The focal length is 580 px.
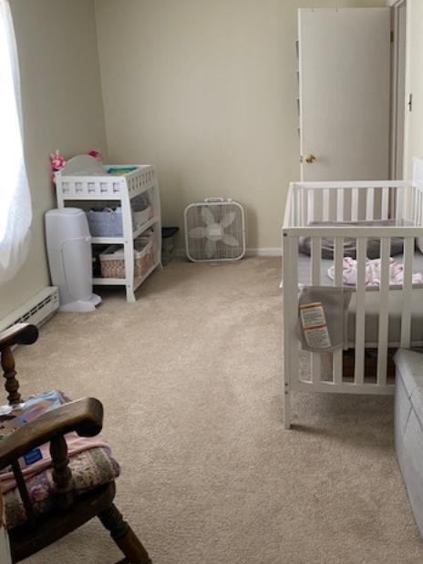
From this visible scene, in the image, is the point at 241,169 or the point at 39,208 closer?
the point at 39,208

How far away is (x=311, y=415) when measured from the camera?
2.50 meters

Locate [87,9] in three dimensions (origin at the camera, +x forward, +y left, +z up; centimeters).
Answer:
(455, 99, 218)

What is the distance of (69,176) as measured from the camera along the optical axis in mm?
3947

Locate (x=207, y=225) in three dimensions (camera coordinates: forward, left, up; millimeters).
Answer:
(4975, 35, 485)

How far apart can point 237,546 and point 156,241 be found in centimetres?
315

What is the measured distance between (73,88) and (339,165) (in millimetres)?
2102

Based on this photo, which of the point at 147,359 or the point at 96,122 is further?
the point at 96,122

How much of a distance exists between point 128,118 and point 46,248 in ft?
5.26

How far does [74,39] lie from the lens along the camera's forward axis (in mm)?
4291

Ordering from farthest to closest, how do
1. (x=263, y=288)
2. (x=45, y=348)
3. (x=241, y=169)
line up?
(x=241, y=169)
(x=263, y=288)
(x=45, y=348)

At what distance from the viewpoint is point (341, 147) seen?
4.41 metres

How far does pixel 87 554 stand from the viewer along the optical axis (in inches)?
71.7

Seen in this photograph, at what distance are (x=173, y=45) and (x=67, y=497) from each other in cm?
411

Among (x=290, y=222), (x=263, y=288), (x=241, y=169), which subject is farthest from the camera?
(x=241, y=169)

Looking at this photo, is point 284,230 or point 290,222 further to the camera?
point 290,222

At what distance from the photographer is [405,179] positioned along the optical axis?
3.93 metres

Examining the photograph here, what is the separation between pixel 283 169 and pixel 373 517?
11.4ft

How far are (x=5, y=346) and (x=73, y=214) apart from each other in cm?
208

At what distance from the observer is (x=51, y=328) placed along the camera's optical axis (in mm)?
3611

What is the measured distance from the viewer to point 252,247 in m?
5.11

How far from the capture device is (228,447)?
90.8 inches

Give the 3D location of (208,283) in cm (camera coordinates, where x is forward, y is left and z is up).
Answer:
(437, 2, -1)
